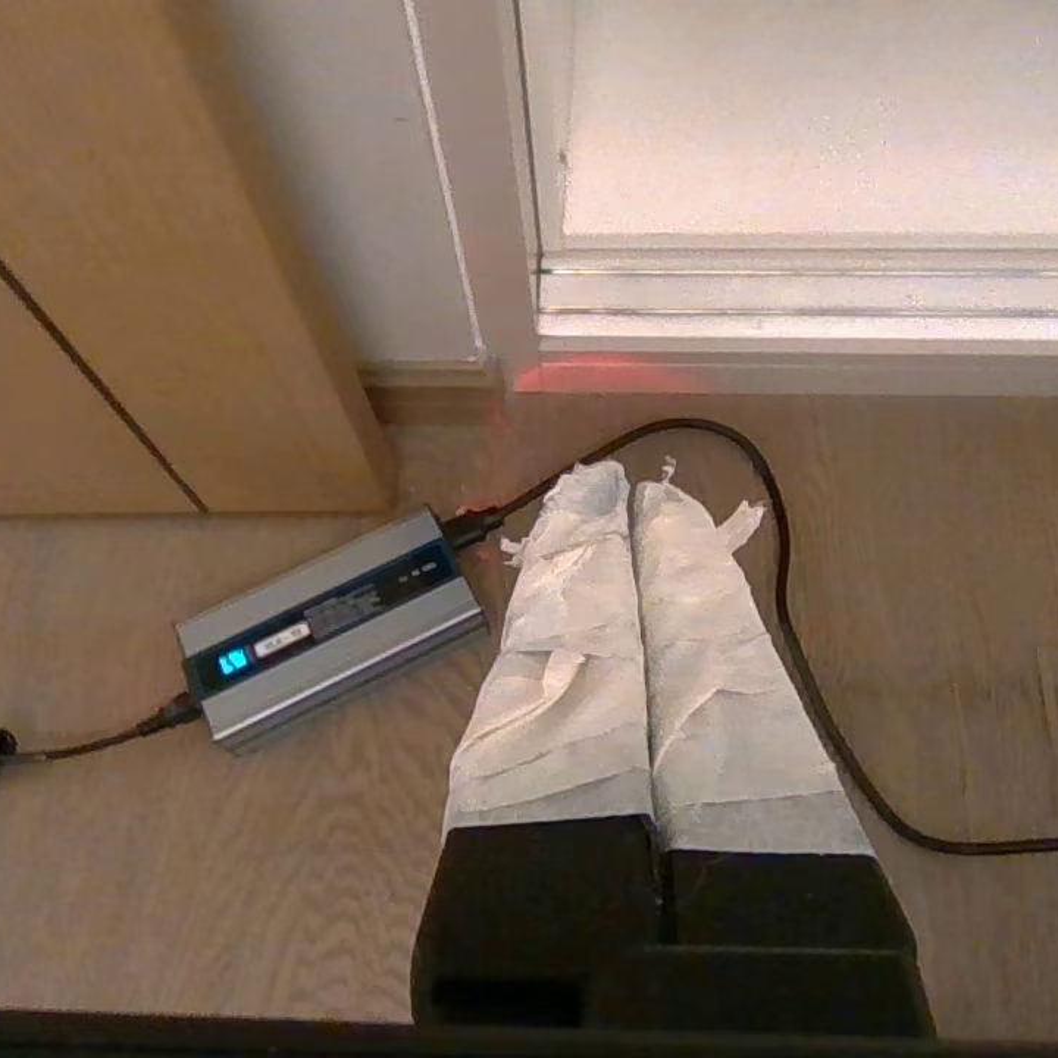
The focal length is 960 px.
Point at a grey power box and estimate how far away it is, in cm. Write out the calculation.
Location: (372, 604)
Opposite edges: (196, 695), (456, 564)
Apparent span = sqrt((456 - 196)**2 + (695 - 564)**2) = 291 px
Real span ~ 20.8 cm
Distance = focal length * real span / apparent span = 960 * 20.8 / 291 = 68.6 cm
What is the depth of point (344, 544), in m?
0.781
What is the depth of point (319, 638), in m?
0.698
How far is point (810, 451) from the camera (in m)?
0.787
